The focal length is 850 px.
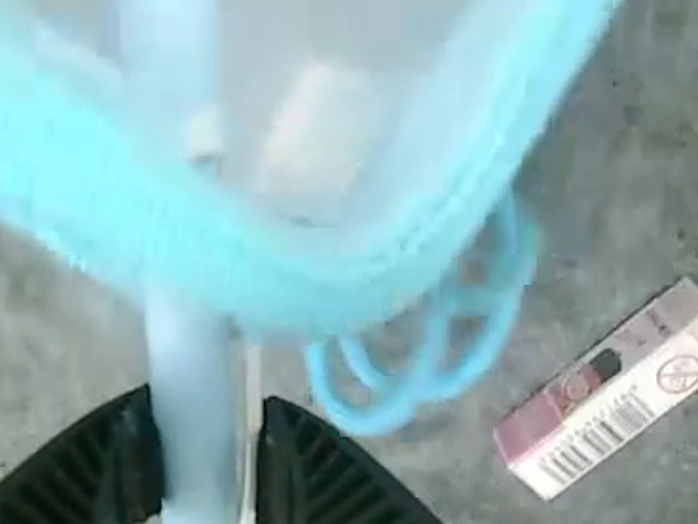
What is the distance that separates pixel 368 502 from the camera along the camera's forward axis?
107 millimetres

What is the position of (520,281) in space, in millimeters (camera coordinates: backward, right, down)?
(-204, 40, 5)

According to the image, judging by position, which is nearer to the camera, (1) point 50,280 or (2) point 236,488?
(2) point 236,488

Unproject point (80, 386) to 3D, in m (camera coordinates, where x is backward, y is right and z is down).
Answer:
(-0.218, -0.070, 0.033)

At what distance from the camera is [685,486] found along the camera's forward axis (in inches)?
9.20

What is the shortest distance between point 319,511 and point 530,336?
0.390 feet

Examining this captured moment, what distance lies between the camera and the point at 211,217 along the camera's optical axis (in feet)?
0.363

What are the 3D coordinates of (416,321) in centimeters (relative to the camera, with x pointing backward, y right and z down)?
(-20.6, 1.6, 1.4)

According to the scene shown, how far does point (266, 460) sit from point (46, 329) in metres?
0.111

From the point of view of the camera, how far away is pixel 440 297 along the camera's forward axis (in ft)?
0.664

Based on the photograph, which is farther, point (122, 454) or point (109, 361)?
point (109, 361)

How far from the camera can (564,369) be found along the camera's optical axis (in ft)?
0.718

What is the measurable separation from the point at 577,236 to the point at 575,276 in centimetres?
1.0

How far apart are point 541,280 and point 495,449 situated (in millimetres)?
49

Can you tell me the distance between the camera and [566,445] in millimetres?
227

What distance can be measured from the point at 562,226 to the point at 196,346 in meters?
0.115

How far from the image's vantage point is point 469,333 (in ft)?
0.678

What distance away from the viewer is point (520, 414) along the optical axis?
0.223 metres

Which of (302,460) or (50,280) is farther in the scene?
(50,280)

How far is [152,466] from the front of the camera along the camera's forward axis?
0.389 ft
